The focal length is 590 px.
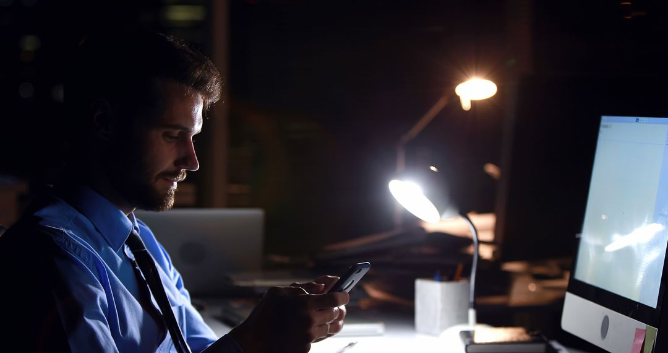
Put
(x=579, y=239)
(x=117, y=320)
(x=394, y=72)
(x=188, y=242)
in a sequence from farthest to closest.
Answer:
(x=394, y=72), (x=188, y=242), (x=579, y=239), (x=117, y=320)

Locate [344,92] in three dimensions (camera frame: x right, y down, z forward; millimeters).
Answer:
(56, -436, 3068)

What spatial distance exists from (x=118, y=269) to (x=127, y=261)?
0.03 metres

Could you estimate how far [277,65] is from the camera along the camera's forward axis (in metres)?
3.08

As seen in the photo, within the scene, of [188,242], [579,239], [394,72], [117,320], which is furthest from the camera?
[394,72]

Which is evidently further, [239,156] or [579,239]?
[239,156]

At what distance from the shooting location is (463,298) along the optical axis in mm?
1443

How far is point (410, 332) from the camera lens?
1.49 metres

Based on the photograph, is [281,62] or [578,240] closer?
[578,240]

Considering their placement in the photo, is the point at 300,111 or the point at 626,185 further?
the point at 300,111

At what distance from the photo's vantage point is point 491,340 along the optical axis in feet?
4.14

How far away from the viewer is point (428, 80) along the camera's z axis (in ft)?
9.77

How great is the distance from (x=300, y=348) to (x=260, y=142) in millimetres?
2195

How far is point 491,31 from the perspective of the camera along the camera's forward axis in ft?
7.80

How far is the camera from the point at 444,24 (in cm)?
293

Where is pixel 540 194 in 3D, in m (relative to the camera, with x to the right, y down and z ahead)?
(0.59, 0.05, 1.69)

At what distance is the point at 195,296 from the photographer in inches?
68.7

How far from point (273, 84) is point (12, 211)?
4.70 ft

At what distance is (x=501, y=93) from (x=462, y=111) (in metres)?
0.31

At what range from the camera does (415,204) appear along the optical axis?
1.49 metres

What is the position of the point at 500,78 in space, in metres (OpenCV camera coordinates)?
(0.59, -0.35, 2.11)

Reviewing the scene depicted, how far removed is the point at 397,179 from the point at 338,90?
169 centimetres

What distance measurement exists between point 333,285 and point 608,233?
530 mm
